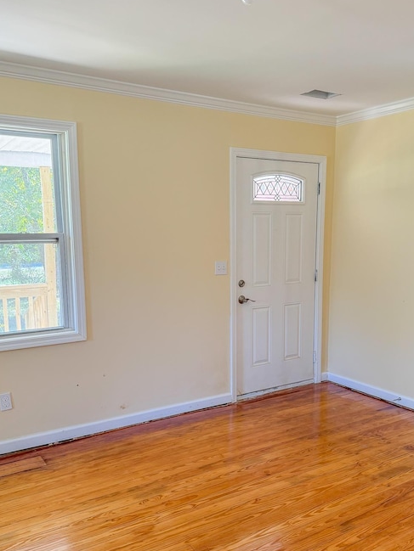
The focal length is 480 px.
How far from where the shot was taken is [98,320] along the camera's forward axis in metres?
3.63

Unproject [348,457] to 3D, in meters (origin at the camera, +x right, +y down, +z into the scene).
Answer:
(0.97, 1.24, 3.16)

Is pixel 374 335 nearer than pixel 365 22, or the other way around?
pixel 365 22

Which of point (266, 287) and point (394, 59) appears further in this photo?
point (266, 287)

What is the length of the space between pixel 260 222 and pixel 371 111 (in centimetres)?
137

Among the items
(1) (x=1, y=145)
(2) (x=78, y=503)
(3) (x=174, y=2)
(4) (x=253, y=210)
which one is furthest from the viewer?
(4) (x=253, y=210)

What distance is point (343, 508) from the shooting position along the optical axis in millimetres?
2553

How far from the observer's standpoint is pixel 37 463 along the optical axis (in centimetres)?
320

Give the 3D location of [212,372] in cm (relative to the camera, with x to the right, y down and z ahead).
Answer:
(5, 85, 417)

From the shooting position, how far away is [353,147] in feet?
14.8

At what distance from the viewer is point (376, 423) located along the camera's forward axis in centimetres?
372

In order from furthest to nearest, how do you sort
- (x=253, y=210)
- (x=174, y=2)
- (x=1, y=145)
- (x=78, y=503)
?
(x=253, y=210) > (x=1, y=145) > (x=78, y=503) > (x=174, y=2)

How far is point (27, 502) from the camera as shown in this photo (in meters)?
2.74

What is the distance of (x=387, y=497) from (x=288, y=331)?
6.82 feet

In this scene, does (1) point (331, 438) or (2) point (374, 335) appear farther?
(2) point (374, 335)

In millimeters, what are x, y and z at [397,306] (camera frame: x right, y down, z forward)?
(1662, 274, 4111)

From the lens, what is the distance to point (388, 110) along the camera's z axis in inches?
162

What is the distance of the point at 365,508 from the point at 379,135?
3096 mm

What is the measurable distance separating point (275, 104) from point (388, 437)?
285 centimetres

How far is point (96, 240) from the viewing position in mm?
3581

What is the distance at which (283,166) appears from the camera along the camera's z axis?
14.4 feet

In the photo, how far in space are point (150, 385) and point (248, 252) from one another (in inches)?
56.7

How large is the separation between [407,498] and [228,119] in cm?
311
